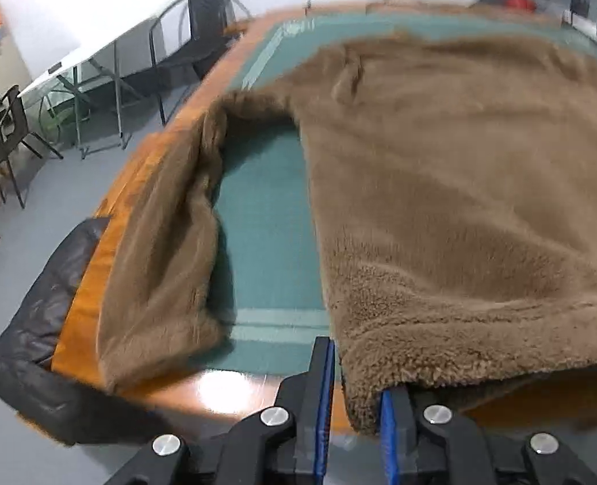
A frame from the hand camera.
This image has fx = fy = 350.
Q: Pixel (560,160) and the brown fleece garment at (501,211): which of them is farther from the lens? Answer in a sentence.
A: My answer is pixel (560,160).
Q: closer to camera: the tabletop at (219,392) or pixel (440,77)? Answer in a sentence.
A: That's the tabletop at (219,392).
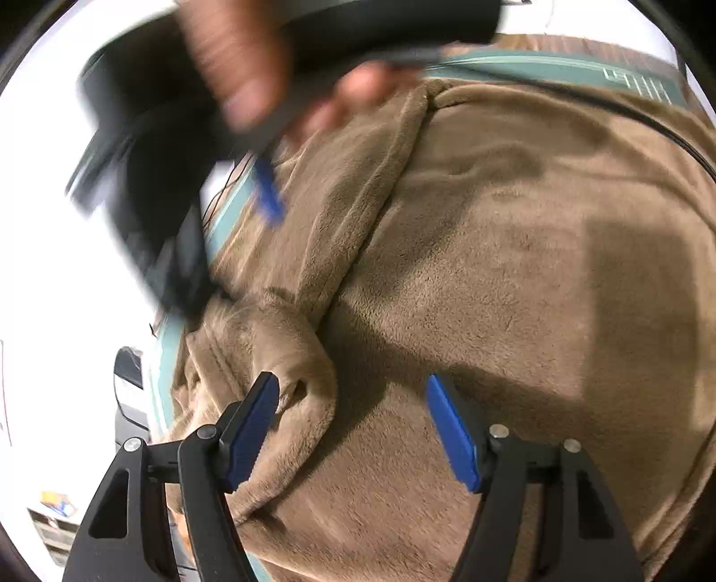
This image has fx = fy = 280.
Q: Pixel (330,194) and the brown fleece garment at (492,251): which of them is farther from the lens? Answer in a sentence.
A: My answer is pixel (330,194).
Q: closer to camera: pixel (466,324) or pixel (198,185)? Answer in a sentence.
A: That's pixel (198,185).
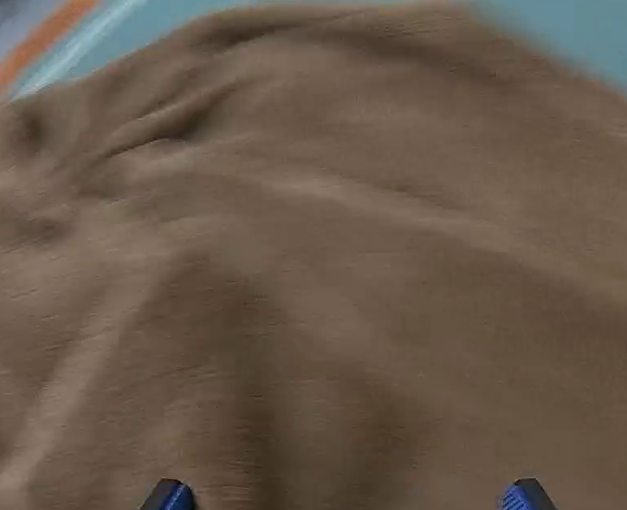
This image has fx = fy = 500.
Q: Pixel (532,223) and pixel (457,323): which of them is farther from the lens? Answer in a sentence.
A: My answer is pixel (532,223).
Q: closer to camera: pixel (462,392) or pixel (199,150)? Answer in a sentence.
A: That's pixel (462,392).
